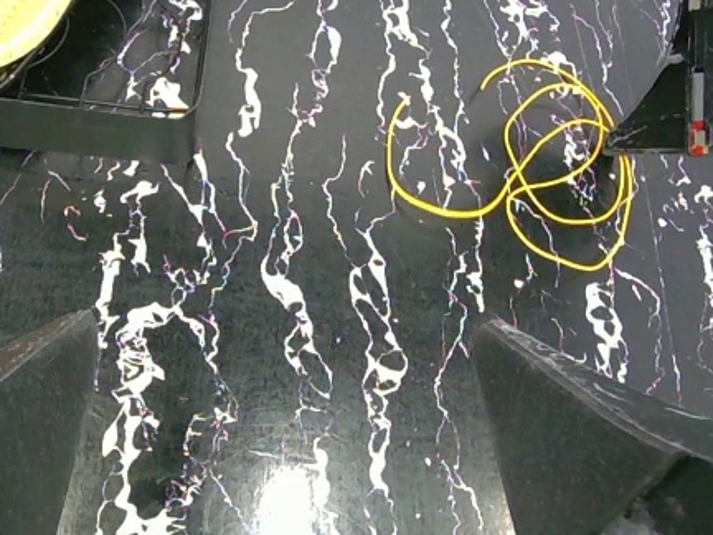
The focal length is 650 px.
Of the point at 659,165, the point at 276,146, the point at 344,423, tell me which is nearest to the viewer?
the point at 344,423

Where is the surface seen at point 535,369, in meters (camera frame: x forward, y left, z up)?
(0.121, -0.032, -0.018)

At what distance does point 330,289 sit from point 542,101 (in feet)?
0.755

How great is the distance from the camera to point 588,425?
0.101 meters

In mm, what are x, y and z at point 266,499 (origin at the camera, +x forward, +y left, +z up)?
(341, 48, -123)

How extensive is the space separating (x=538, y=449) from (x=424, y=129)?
35.6 cm

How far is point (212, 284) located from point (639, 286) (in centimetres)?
29.4

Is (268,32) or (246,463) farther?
(268,32)

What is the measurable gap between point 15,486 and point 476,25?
0.478 meters

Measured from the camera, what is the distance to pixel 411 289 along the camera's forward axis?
0.407 meters

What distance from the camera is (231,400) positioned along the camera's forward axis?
1.151 ft

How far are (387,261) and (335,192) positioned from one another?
0.181 feet

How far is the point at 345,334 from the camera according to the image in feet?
1.260

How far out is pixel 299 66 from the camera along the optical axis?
0.436 m

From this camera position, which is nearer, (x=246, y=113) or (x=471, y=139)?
(x=246, y=113)

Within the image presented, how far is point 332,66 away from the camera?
444 mm

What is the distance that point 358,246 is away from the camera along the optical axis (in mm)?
405

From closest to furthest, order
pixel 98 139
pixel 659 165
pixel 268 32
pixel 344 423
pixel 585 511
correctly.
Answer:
pixel 585 511 → pixel 98 139 → pixel 344 423 → pixel 268 32 → pixel 659 165

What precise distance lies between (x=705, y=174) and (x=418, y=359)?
0.293m

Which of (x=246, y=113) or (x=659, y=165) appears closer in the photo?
(x=246, y=113)

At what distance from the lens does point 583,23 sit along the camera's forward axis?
21.02 inches

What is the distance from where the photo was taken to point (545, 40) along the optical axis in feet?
1.689

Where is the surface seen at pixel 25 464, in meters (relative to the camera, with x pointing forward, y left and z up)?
(0.102, 0.055, -0.033)
